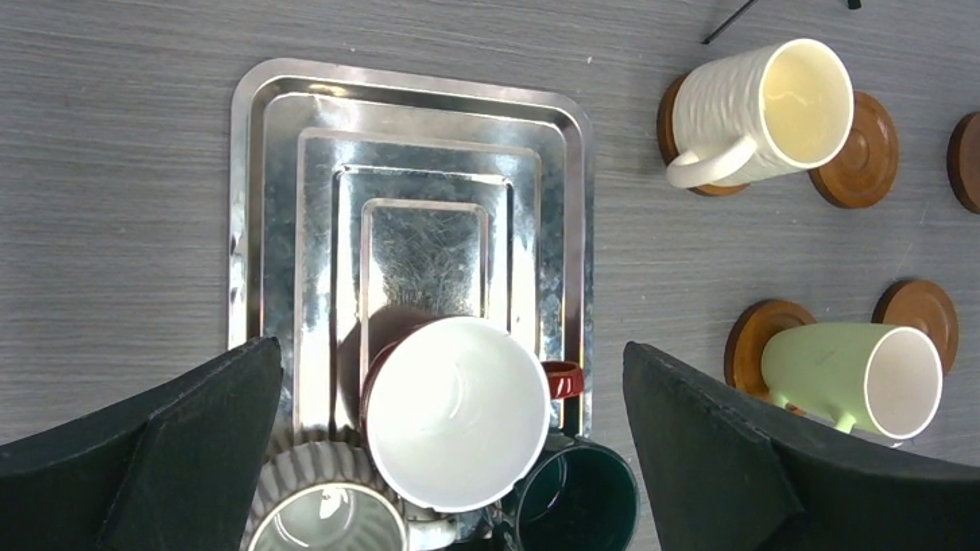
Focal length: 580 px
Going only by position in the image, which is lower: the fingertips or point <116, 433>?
Point <116, 433> is lower in the image.
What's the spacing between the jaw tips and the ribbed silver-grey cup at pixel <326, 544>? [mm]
Looks like 278 millimeters.
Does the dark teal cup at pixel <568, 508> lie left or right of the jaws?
My answer: right.
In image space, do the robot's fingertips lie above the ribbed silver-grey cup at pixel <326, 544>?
Yes.
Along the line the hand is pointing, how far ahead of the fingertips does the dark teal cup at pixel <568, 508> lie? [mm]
61 millimeters along the approach axis.
